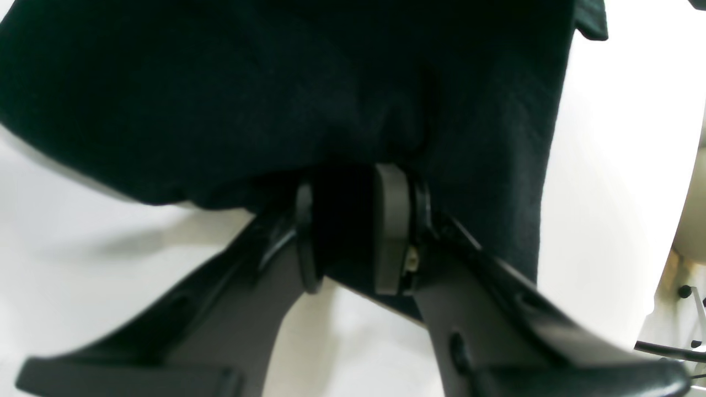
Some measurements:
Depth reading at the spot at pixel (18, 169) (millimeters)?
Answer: Roughly 86 mm from the viewpoint.
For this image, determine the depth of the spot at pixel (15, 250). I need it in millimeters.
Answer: Roughly 86 mm.
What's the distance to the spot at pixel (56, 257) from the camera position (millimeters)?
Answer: It's about 89 mm away.
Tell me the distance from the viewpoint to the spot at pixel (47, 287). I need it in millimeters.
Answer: The camera is 88 mm from the spot at pixel (47, 287).
